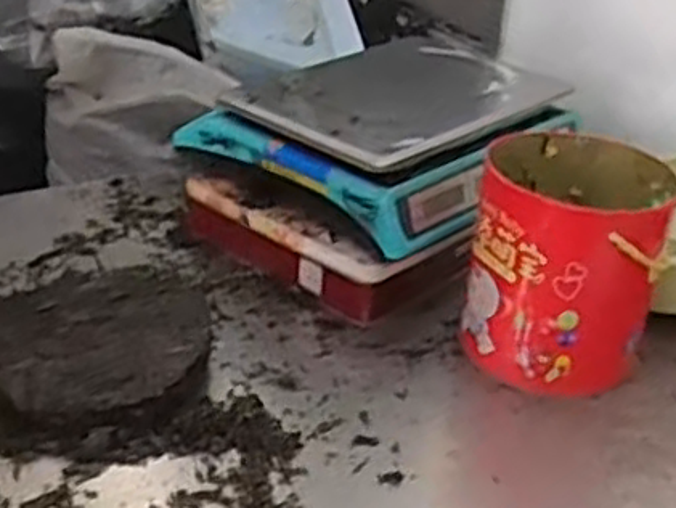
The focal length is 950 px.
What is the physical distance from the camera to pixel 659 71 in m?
1.204

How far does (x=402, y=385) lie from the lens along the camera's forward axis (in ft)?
2.787

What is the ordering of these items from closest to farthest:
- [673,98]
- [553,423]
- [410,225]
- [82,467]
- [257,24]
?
[82,467]
[553,423]
[410,225]
[673,98]
[257,24]

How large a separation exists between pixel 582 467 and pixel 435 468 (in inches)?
4.68

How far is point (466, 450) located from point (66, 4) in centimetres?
86.3

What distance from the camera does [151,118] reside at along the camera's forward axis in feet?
3.991

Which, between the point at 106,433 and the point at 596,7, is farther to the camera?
the point at 596,7

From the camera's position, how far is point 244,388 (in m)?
0.827

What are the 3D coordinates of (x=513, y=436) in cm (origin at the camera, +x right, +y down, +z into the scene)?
(14.4, 15.0, 78.6)

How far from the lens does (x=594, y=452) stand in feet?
2.574

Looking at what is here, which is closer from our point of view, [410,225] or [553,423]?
[553,423]

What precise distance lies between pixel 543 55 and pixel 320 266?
589 mm

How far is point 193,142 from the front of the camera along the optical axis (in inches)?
40.09

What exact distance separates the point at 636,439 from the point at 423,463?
18.3 centimetres

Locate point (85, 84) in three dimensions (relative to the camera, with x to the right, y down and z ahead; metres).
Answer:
(-0.330, -0.222, 1.243)

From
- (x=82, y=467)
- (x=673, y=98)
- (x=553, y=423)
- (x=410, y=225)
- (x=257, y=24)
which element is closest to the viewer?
(x=82, y=467)

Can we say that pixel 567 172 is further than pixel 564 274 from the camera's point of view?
Yes

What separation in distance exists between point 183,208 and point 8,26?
40.4 centimetres

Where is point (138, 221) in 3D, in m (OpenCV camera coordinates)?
(-0.226, -0.037, 1.079)

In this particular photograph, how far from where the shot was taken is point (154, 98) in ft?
3.813

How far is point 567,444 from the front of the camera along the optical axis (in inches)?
30.89

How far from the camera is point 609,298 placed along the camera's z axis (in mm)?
800

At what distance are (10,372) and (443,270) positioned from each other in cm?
43.8
